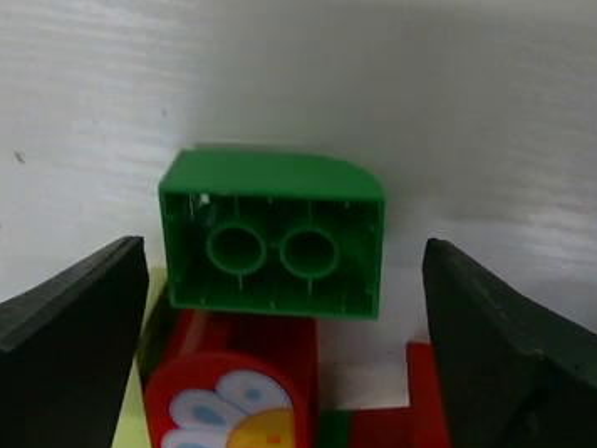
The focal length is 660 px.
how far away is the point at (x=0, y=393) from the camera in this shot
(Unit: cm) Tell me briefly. The camera sees the point at (x=0, y=393) at a depth of 8.3 centimeters.
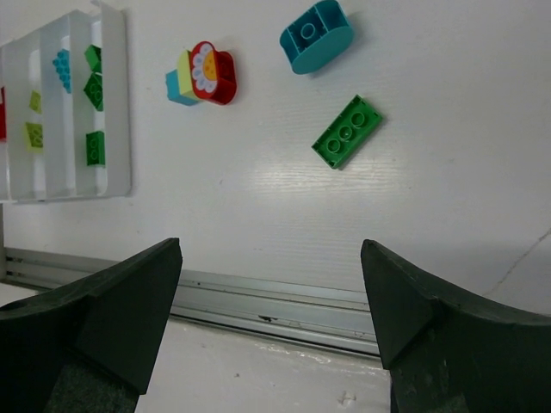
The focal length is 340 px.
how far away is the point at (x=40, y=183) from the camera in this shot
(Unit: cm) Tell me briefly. The camera sees the point at (x=40, y=183) at a depth of 58.3 centimeters.
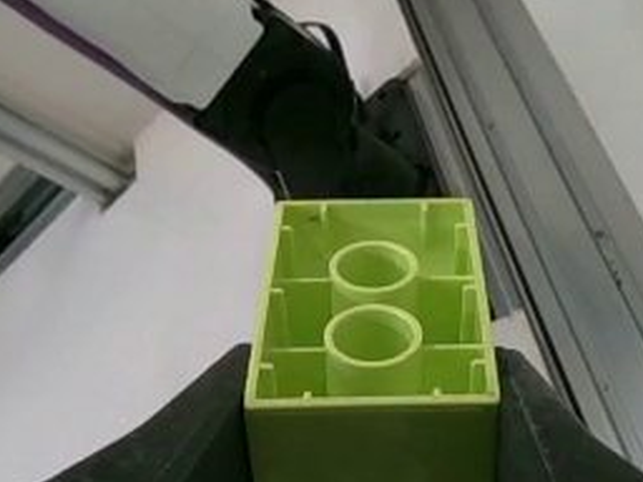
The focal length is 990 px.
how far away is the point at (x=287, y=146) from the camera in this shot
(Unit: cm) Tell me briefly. The camera sees the point at (x=287, y=146) at a depth of 45.4 centimeters.
